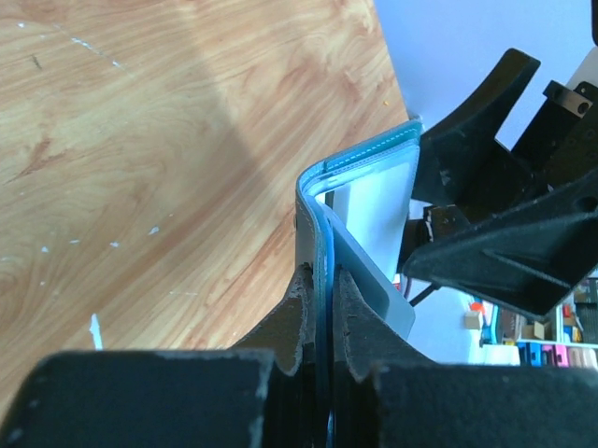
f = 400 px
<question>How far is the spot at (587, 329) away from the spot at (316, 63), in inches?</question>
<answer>approx. 179.9 inches</answer>
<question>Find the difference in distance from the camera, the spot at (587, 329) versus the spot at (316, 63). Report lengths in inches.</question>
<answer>approx. 132.1 inches</answer>
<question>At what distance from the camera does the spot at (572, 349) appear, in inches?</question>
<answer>approx. 142.0 inches</answer>
